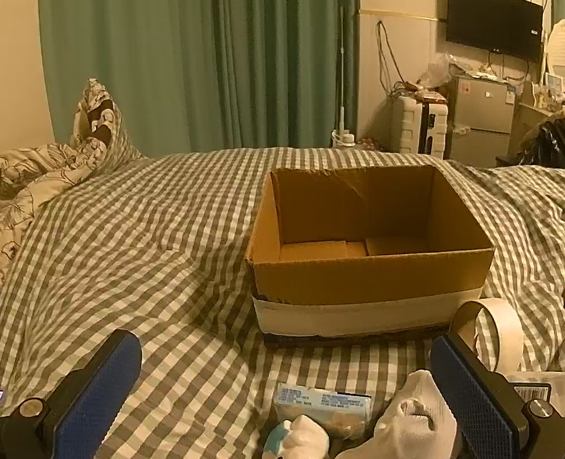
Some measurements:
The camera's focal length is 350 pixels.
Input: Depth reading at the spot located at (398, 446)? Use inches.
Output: It's roughly 6.8 inches from the lens.
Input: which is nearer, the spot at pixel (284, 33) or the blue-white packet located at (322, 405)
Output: The blue-white packet located at (322, 405) is closer.
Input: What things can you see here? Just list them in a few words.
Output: Cardboard box, tape roll, packet, whitish cloth item, checked bedding, curtains, suitcase, TV
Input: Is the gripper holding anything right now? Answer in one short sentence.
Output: No, the gripper's jaws are open with nothing held between them.
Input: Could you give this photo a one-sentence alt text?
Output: An open cardboard box sits on a checked bedspread in a bedroom, seen from between two gripper fingers.
